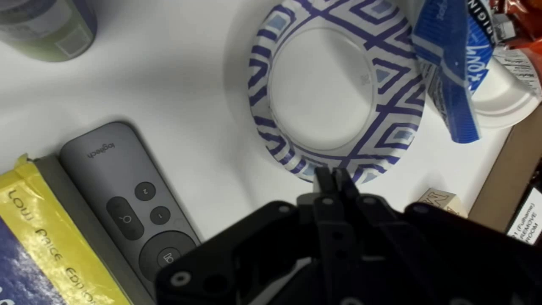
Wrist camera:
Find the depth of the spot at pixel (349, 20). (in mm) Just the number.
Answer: 244
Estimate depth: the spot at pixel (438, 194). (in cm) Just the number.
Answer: 29.7
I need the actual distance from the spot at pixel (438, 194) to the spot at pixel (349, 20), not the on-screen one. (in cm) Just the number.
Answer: 18.2
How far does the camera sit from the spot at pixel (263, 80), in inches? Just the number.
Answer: 7.9
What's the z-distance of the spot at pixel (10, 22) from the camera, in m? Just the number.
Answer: 0.118
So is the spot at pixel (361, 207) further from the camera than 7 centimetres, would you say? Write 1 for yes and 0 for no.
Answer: 1
